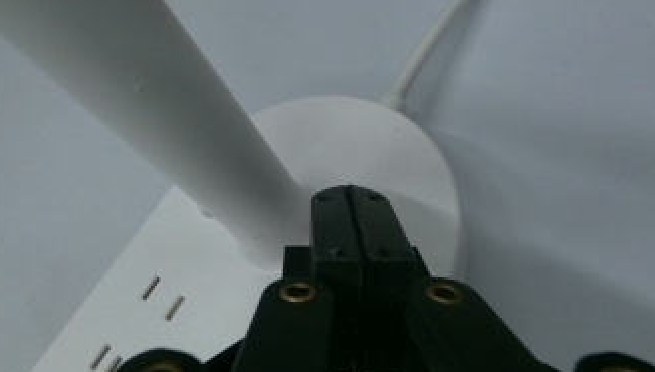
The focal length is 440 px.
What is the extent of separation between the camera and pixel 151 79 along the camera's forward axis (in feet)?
0.22

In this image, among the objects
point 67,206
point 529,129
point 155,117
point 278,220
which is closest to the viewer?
point 155,117

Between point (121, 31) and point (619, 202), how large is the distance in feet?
0.45

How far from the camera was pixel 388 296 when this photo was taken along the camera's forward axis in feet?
0.23

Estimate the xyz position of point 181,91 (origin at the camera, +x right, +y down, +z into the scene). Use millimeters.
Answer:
(-25, -16, 73)

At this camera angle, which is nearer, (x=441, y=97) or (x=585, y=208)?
(x=585, y=208)

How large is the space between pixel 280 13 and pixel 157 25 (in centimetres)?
17.3

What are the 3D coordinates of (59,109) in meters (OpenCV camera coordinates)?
(-0.164, -0.047, 0.256)

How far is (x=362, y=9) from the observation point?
0.677 feet

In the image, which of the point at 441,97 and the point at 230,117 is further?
the point at 441,97

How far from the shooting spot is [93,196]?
0.21 m

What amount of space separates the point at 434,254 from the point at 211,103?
0.07 m

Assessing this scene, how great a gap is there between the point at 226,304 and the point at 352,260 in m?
0.06

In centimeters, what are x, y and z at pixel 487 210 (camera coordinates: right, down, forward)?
(5.0, 0.8, 14.1)

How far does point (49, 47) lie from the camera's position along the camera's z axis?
2.33 inches

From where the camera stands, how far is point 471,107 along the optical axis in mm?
162

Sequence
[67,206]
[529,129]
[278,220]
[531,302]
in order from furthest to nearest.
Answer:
[67,206] → [529,129] → [531,302] → [278,220]

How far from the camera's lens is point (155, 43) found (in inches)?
2.61

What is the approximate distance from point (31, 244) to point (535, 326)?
0.721ft

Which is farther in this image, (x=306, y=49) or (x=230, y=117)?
(x=306, y=49)

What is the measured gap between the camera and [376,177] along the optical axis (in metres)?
0.12

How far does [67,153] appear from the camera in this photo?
231 millimetres

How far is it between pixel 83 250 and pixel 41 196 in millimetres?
56
